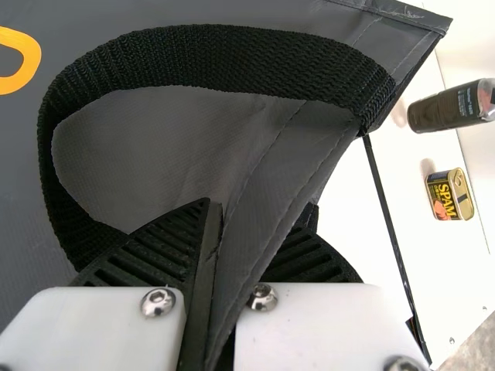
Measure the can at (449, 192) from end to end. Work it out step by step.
Actual size ≈ 9.3 cm
Edge pixels: (444, 172), (456, 220)
Apparent size = √((456 − 444)² + (220 − 172)²) = 49 px
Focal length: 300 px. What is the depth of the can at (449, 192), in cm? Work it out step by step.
Depth = focal length × actual size ÷ apparent size = 300 × 9.3 ÷ 49 = 56.9 cm
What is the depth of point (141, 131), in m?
0.23
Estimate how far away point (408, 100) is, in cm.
58.8
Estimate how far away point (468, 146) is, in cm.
65.3
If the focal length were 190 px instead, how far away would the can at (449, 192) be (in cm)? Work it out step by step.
Depth = focal length × actual size ÷ apparent size = 190 × 9.3 ÷ 49 = 36.1 cm
